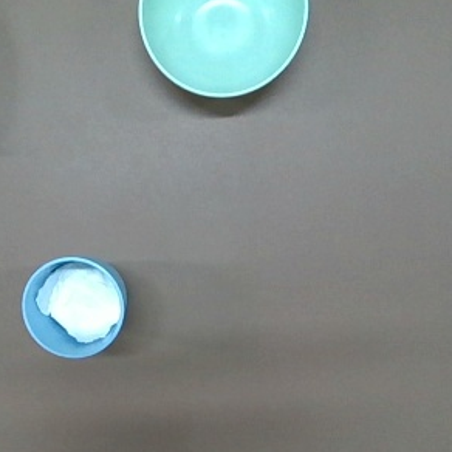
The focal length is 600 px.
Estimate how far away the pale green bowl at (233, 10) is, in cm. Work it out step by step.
True span ≈ 13.5 cm
Endpoints: (138, 10), (307, 10)
Span in pixels = 307 − 138 = 169 px
Distance from the camera = focal length × true span ÷ span in pixels = 600 × 13.5 ÷ 169 = 47.9 cm
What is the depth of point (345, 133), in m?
0.54
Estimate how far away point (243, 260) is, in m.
0.55
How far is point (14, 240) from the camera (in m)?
0.56
